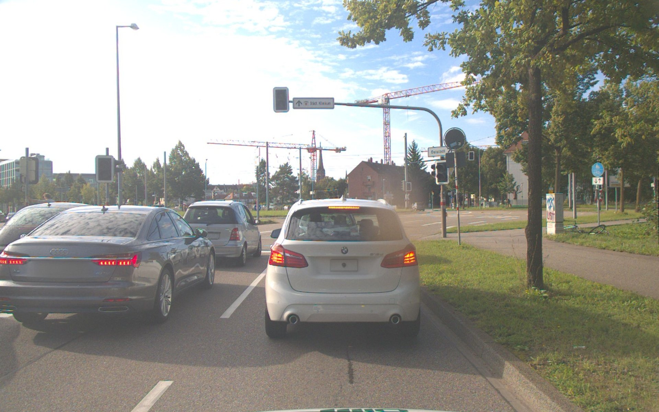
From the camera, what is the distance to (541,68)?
8.08 m

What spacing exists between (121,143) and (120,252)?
72.0ft

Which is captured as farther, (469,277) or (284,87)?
(284,87)

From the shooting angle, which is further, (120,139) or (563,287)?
(120,139)

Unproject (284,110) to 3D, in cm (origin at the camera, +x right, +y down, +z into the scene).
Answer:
(-212, -367, 2311)

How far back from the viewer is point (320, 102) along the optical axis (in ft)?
77.0

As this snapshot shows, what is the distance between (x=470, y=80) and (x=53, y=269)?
290 inches

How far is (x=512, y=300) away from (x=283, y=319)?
3458 millimetres

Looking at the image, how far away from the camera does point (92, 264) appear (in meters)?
6.21

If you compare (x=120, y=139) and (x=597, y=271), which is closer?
(x=597, y=271)

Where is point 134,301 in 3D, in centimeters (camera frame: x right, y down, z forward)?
(-231, 109, 638)

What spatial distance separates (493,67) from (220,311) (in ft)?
19.1

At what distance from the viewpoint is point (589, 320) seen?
248 inches

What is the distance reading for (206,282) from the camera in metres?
9.81

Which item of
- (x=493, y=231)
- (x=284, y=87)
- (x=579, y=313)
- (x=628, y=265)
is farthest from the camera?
(x=493, y=231)

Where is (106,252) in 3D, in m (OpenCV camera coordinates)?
(-2.58, 0.54, 6.26)

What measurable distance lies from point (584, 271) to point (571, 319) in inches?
188

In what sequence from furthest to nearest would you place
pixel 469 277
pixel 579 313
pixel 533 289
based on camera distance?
pixel 469 277, pixel 533 289, pixel 579 313

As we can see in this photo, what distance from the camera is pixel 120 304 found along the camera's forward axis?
619cm

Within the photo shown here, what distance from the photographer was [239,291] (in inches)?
387

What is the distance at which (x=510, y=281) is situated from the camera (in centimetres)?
942

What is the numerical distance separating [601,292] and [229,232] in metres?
8.31

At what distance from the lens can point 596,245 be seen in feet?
52.2
